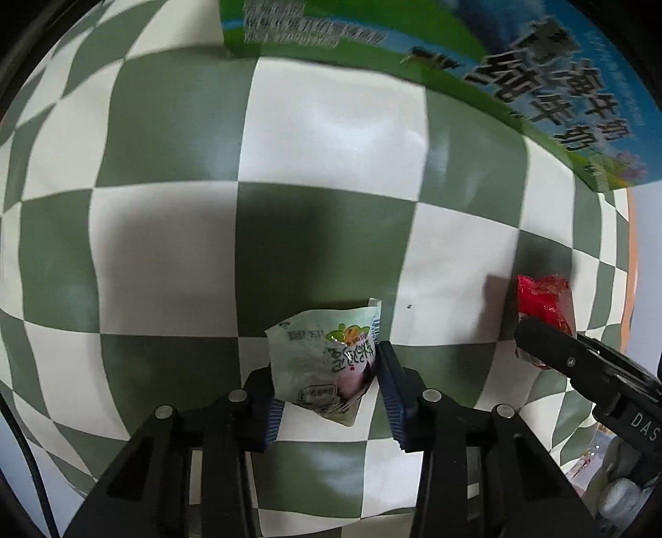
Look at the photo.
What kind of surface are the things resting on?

They are on a surface with a green and white checkered covering.

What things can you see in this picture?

I can see a small pale packet, a red wrapped item, a green and blue package, black gripper jaws and a checkered cloth.

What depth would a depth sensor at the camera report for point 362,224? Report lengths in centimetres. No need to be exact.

11 centimetres

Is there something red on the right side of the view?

Yes, there is a small red wrapped item on the right.

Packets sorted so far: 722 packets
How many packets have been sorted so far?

722 packets

